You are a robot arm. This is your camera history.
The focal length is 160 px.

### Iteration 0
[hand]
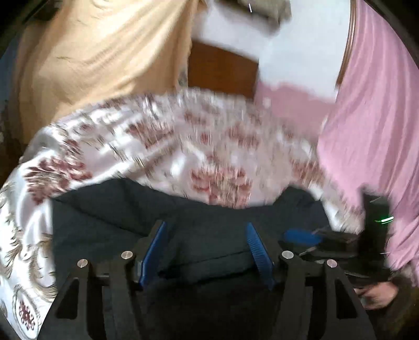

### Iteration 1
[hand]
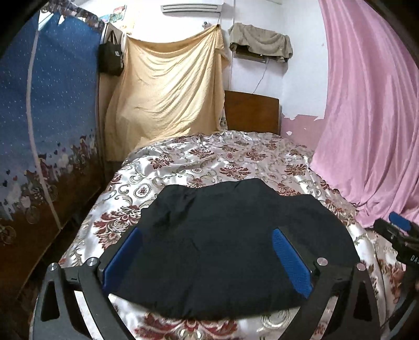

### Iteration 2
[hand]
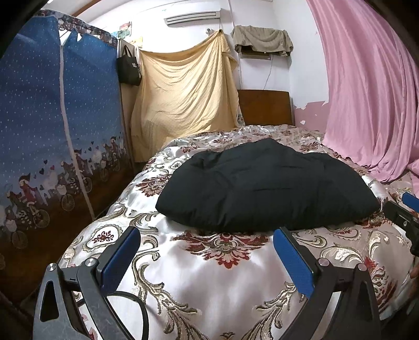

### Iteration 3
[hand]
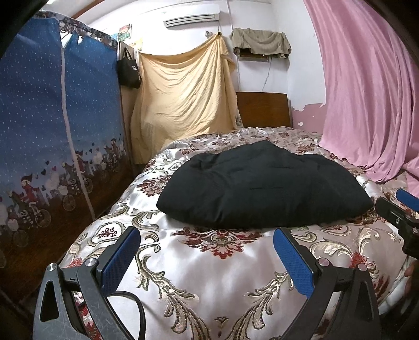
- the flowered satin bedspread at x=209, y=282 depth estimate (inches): 5.5
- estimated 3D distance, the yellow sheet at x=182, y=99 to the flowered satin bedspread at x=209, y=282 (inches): 66.5
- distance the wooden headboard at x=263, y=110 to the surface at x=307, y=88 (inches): 25.7
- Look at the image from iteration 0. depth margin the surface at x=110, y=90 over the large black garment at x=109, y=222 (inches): 16.8
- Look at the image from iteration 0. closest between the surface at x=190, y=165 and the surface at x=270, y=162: surface at x=190, y=165
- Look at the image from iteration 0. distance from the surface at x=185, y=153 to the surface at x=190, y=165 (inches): 1.8
